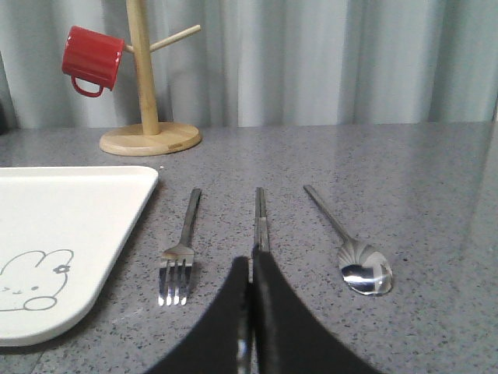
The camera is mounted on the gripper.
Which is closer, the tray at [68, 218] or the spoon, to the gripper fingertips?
The spoon is nearest.
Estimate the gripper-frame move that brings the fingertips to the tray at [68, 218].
You'd move 17.1 cm left, 9.1 cm down and 22.4 cm forward.
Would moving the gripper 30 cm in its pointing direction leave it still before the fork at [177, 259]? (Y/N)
N
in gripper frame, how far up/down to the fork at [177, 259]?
It's 7.9 cm down.
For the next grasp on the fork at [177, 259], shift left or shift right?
left
